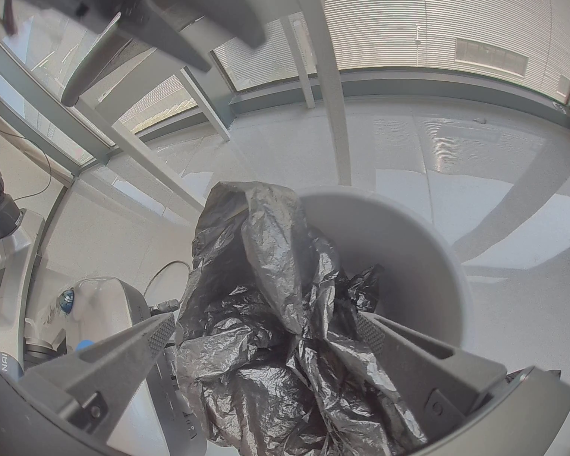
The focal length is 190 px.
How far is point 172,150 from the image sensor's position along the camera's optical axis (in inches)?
31.68

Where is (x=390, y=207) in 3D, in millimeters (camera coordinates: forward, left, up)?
(136, -79, 14)

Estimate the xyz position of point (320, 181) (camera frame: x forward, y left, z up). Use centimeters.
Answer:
(45.7, -8.8, 11.1)

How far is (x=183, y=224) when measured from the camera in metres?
0.549

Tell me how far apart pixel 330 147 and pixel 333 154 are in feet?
0.110

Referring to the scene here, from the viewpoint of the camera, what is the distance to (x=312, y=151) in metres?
0.509

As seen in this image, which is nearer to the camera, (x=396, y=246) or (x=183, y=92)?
(x=396, y=246)

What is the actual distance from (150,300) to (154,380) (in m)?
0.362

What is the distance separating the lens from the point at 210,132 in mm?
744

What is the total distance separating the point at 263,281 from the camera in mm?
130

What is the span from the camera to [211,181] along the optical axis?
23.32 inches

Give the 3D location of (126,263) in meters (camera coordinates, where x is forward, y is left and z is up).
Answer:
(0.579, 0.599, -0.143)

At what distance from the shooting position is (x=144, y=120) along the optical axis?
2.906 feet

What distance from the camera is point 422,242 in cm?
12.7

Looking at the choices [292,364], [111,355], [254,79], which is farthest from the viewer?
[254,79]

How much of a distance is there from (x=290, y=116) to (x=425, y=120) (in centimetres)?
42.8

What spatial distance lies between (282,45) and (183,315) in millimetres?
798

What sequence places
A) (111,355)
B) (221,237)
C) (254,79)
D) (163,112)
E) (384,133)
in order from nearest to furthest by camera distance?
(111,355)
(221,237)
(384,133)
(254,79)
(163,112)

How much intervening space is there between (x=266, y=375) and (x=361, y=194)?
172 millimetres

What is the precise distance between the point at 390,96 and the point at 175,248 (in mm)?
835

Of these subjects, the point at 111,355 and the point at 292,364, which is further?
the point at 292,364

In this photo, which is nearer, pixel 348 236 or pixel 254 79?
pixel 348 236

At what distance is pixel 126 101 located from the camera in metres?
0.175
